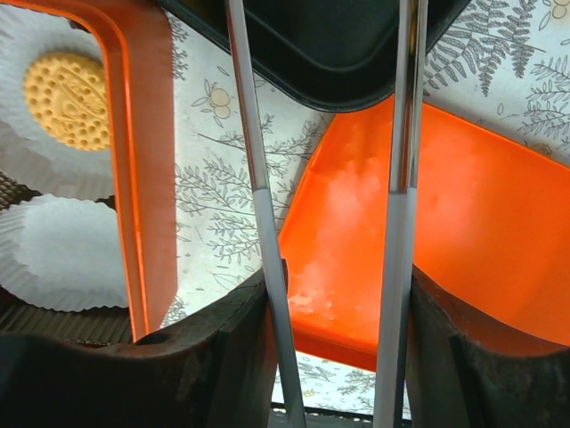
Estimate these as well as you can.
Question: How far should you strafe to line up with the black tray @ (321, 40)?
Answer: Measured sideways from the fingers, the position of the black tray @ (321, 40) is 10 mm left.

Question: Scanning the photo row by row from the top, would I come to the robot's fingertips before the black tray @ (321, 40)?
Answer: No.

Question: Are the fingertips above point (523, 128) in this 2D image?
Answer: No.

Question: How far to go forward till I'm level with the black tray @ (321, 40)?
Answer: The forward distance from the fingertips along the approach axis to the black tray @ (321, 40) is 108 mm.

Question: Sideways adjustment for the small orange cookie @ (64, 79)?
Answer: Measured left/right from the fingertips, the small orange cookie @ (64, 79) sits 132 mm left.

